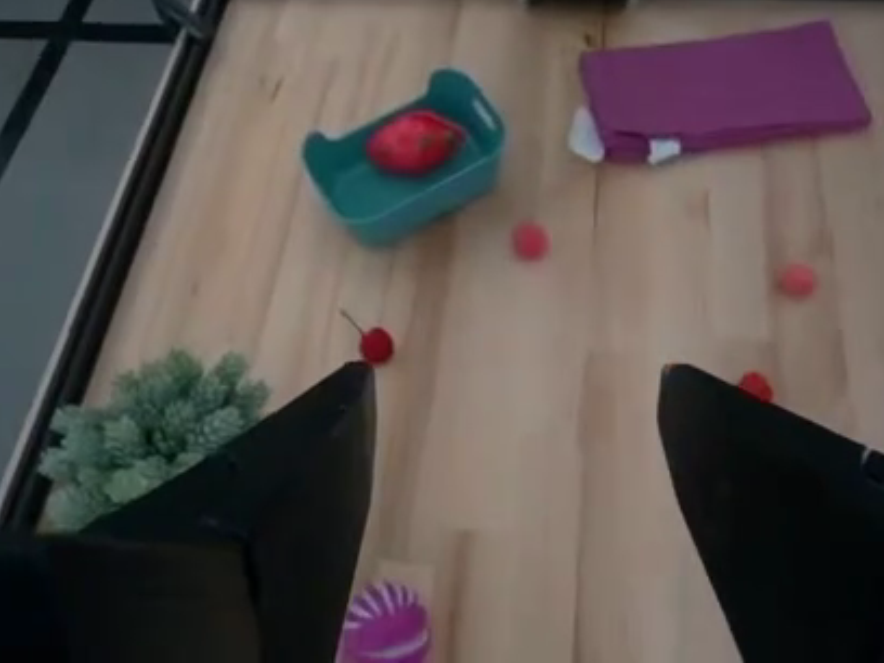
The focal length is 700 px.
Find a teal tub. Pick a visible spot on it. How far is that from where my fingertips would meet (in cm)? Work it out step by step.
Where the fingertips would meet: pixel (518, 402), depth ≈ 11.0 cm
Teal tub: pixel (445, 189), depth ≈ 53.3 cm
Forward = object depth - fingertip depth = 53.3 - 11.0 = 42.3 cm
Right of the fingertips ≈ -1.6 cm
Down from the fingertips ≈ -8.7 cm
Distance = sqrt(forward^2 + right^2 + down^2) = sqrt(42.3^2 + (-1.6)^2 + (-8.7)^2) = 43.2 cm
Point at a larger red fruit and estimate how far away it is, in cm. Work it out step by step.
Pixel: (417, 141)
Edge pixels: (369, 143), (460, 143)
Apparent size = 460 - 369 = 91 px
Actual size ≈ 7.6 cm
Depth = focal length * actual size / apparent size = 700 * 7.6 / 91 = 58.5 cm
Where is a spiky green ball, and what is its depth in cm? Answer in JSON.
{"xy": [180, 406], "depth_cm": 39.6}
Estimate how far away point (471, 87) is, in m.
0.569
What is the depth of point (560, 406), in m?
0.506
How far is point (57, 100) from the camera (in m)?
1.819
